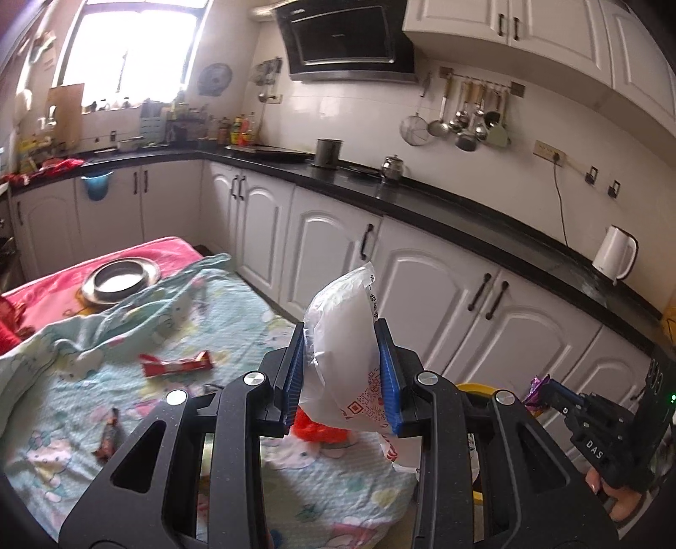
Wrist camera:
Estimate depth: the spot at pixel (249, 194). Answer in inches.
46.4 inches.
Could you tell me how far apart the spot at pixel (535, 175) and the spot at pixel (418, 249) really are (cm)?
75.7 centimetres.
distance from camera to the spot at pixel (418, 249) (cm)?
76.0 centimetres.
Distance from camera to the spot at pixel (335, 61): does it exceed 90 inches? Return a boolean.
False
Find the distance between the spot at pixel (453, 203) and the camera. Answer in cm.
111.2 centimetres.
